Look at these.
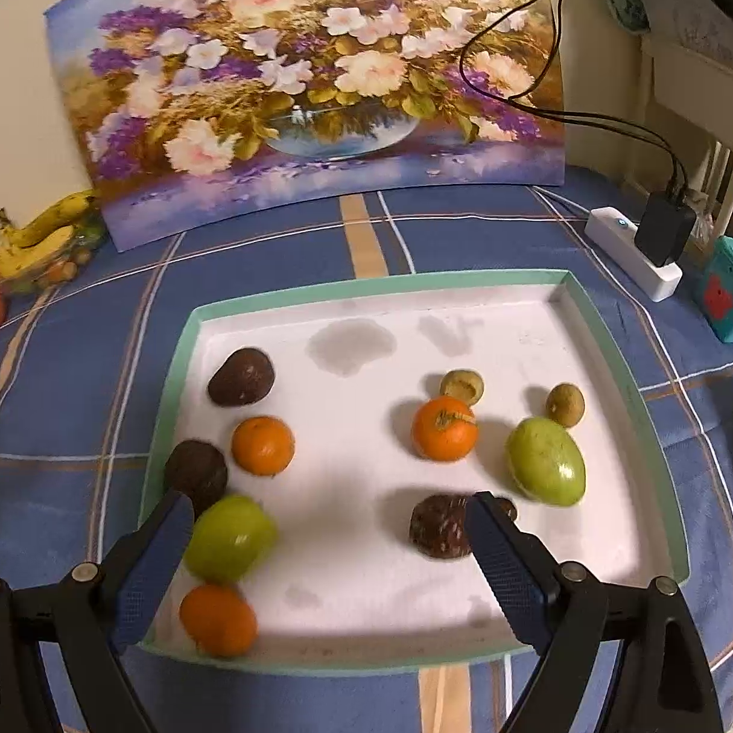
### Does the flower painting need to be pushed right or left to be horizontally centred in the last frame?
Right

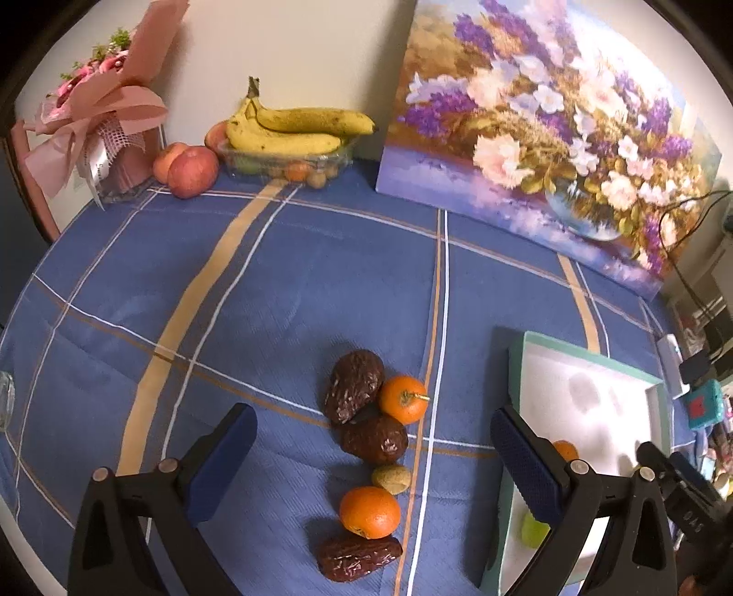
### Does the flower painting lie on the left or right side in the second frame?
Right

